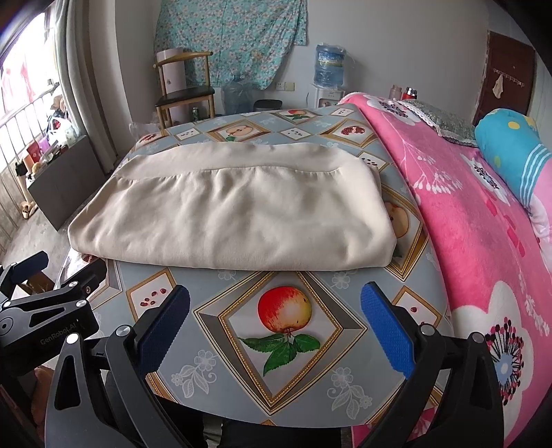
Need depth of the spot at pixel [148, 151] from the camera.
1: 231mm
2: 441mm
2
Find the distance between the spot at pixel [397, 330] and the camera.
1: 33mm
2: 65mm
2
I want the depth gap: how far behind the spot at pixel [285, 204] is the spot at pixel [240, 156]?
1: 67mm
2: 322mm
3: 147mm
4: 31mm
1
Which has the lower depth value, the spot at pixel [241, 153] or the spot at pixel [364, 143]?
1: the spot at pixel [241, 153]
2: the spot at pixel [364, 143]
1
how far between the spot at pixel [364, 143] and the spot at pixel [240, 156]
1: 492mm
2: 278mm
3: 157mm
2
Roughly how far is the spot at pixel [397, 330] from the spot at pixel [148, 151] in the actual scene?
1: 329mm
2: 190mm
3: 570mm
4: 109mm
3
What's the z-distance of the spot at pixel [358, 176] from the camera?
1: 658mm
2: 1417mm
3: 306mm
3
